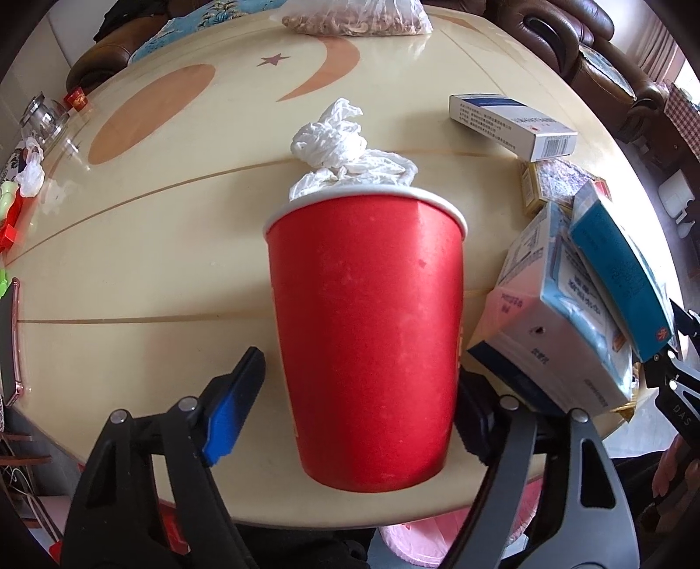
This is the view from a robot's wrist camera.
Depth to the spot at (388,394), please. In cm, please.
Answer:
Close to 6.8 centimetres.
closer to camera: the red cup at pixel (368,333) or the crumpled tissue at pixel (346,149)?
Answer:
The red cup, I think.
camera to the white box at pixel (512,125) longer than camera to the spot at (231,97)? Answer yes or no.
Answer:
no
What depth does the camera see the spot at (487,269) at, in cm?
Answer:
It's about 13.6 centimetres away.
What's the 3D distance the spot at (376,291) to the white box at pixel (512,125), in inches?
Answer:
Just about 5.8 inches.
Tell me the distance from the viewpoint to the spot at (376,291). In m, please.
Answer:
It's roughly 0.069 metres from the lens.
